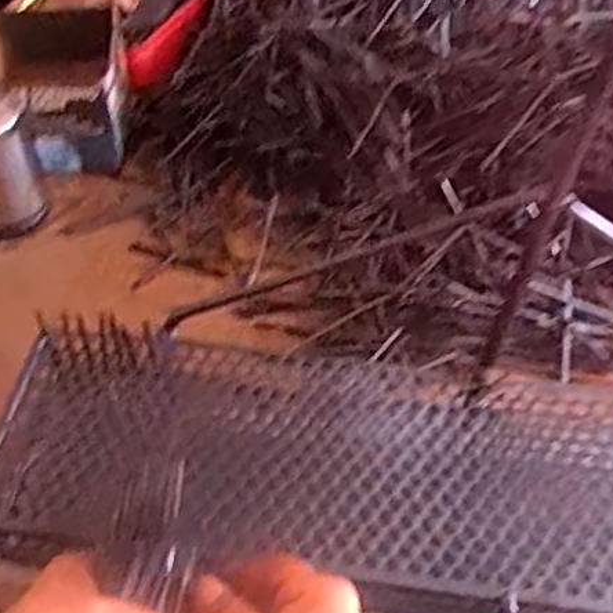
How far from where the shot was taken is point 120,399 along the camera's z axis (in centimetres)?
50.3

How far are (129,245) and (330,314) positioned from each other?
0.686ft

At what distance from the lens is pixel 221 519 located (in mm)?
436

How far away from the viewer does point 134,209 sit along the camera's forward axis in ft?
2.451

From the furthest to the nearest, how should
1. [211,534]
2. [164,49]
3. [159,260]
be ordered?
[164,49] → [159,260] → [211,534]

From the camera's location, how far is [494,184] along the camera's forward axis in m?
0.688

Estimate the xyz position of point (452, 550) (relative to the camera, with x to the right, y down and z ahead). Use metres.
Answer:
(0.080, 0.135, 0.435)

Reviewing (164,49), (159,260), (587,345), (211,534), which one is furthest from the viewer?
(164,49)

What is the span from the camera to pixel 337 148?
71.5 centimetres

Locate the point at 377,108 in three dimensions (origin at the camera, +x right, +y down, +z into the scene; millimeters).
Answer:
(65, -183, 714)

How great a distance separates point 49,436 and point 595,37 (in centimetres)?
57.7

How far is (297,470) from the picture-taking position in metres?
0.460

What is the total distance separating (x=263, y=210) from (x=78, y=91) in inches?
7.85

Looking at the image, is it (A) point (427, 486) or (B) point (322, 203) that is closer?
(A) point (427, 486)

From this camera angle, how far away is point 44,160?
743 mm

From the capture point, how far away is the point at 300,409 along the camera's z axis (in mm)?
490

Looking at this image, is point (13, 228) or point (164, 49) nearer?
point (13, 228)

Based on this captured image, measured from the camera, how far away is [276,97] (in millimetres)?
743

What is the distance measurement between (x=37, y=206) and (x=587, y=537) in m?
0.530

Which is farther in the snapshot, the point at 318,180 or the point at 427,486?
the point at 318,180

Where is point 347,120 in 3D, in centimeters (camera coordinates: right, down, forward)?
(3.7, -17.2, 71.4)

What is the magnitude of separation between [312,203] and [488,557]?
37.6cm

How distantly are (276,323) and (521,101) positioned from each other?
300 millimetres
